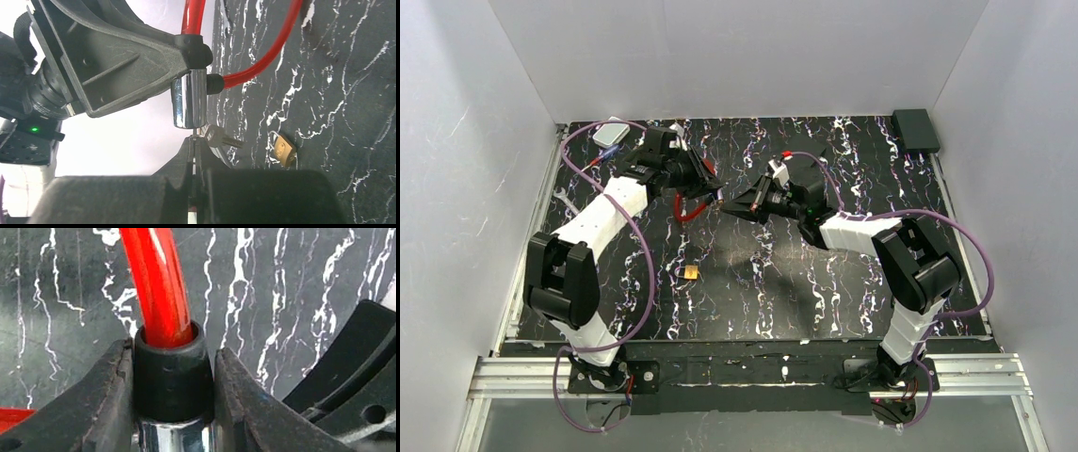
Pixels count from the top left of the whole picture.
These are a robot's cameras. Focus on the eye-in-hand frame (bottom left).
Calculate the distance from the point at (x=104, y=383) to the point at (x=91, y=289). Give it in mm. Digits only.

208

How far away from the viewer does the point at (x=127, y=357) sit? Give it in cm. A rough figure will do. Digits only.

13

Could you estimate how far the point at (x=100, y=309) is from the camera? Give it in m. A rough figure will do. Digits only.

0.32

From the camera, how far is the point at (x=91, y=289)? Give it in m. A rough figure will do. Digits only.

0.31

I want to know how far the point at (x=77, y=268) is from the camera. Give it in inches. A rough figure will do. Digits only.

12

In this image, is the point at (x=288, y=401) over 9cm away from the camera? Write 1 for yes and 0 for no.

1

